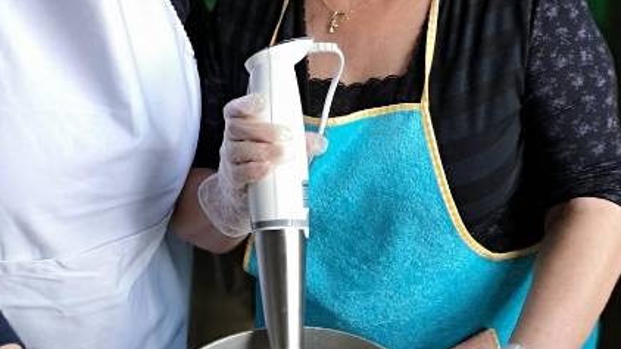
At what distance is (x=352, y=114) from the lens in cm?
116

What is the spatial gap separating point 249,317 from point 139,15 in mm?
1319

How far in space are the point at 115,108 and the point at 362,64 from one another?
29 cm

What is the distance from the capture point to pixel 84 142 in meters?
1.15

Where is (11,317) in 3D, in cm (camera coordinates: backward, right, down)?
(-122, -37, 17)

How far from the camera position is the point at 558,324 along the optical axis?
3.60 ft

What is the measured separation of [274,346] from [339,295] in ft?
1.23

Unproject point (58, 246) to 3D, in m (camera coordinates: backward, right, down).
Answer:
(-1.18, -0.30, 0.09)

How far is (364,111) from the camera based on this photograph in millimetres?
1158

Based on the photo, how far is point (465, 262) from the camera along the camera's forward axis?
47.2 inches

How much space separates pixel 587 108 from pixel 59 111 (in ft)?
1.92

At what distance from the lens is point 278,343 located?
868 mm

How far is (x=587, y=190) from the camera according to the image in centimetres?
113

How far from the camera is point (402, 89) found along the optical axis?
115 cm

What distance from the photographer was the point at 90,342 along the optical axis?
1.26 m

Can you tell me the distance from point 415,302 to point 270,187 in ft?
1.16

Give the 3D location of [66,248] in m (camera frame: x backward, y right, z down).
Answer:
(-1.19, -0.29, 0.09)

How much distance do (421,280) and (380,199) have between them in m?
0.11
